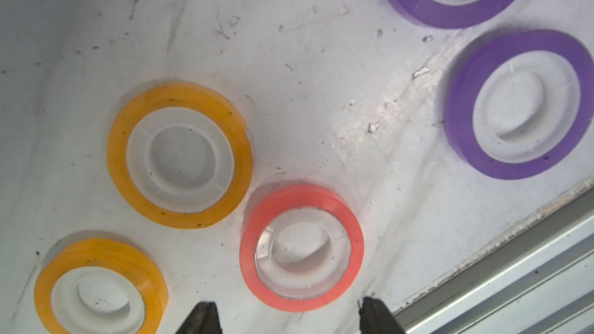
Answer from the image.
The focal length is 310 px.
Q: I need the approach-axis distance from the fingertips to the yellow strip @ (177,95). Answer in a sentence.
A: The remaining forward travel before the fingers are even with the yellow strip @ (177,95) is 4.2 centimetres.
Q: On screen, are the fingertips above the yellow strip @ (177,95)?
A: No.
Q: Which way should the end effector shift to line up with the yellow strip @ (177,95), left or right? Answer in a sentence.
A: The yellow strip @ (177,95) lies to the gripper's left.
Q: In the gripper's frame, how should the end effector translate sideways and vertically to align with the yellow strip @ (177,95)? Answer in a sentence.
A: In the gripper frame, pointing the fingers straight at the yellow strip @ (177,95) calls for a shift of 3.5 centimetres to the left and 5.0 centimetres up.
